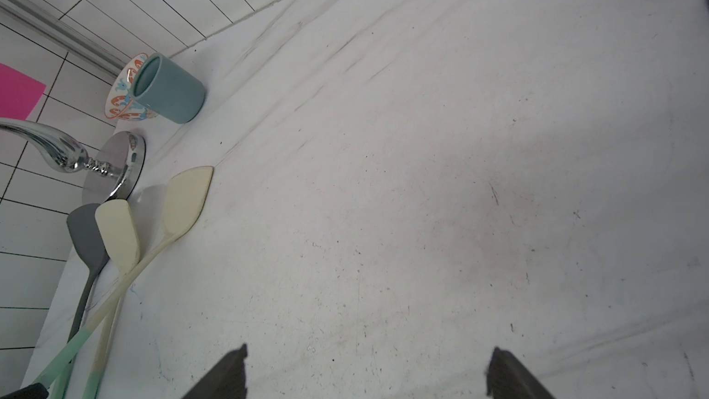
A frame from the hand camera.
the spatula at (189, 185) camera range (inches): 17
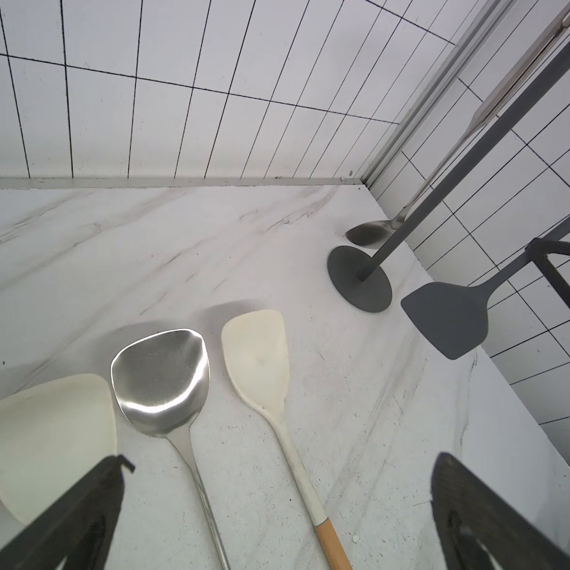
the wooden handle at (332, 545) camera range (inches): 13
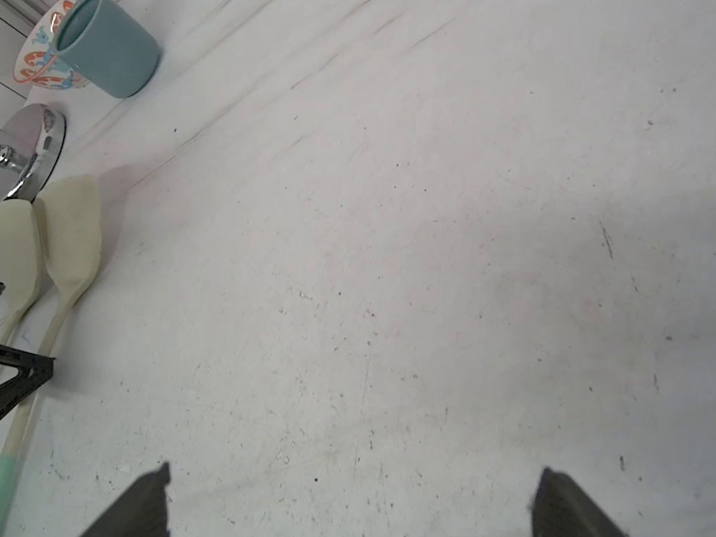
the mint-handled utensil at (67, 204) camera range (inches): 16
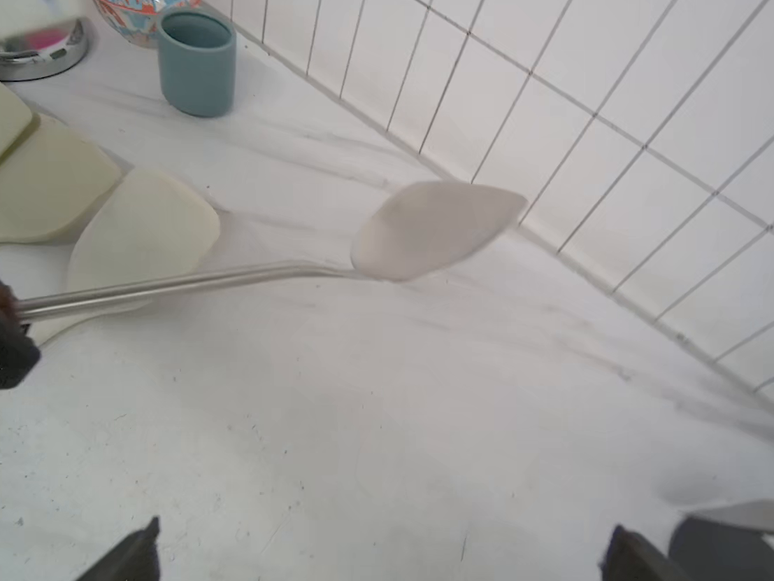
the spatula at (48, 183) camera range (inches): 14
